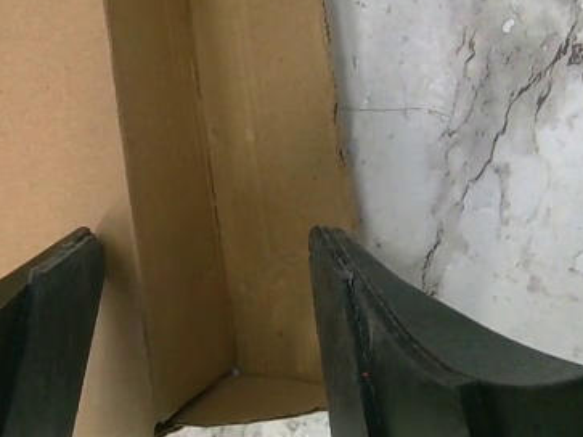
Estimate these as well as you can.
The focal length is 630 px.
Say the depth of the point at (15,130).
Depth: 15.1 centimetres.
How far is the point at (2,326) to the point at (275,352)?
Approximately 9.9 centimetres.
Measure the straight-line distance from the point at (264,397) to the point at (550,2).
Estimated: 12.5 centimetres.
Does the point at (2,326) or the point at (514,166) sit farther from the camera?
The point at (514,166).
Depth check: is the point at (264,397) in front of the point at (100,175) from the camera's point of view? Return a boolean.
false
Looking at this photo, what's the depth of the point at (275,352)?
Roughly 17.6 centimetres from the viewpoint.
